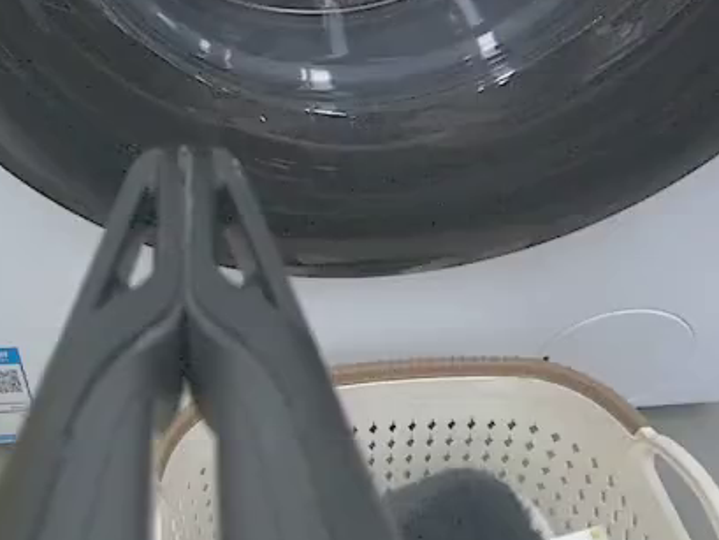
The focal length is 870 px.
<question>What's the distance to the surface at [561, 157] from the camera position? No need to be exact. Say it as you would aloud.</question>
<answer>four hundred seventy-two millimetres</answer>
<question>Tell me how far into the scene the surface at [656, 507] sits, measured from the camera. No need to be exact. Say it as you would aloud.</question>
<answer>five hundred thirty-two millimetres</answer>
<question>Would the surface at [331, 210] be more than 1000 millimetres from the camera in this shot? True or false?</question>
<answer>false</answer>
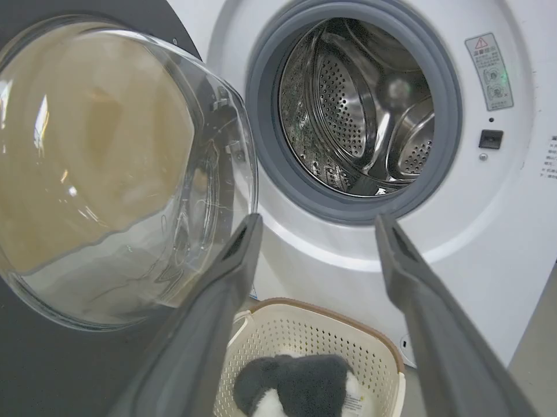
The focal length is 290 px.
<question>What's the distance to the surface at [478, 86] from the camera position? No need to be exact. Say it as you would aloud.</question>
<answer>two hundred eighty-two millimetres</answer>
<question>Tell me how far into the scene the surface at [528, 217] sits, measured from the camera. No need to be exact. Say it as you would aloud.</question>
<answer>two hundred ninety-two millimetres</answer>
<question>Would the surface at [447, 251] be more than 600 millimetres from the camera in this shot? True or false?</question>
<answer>false</answer>
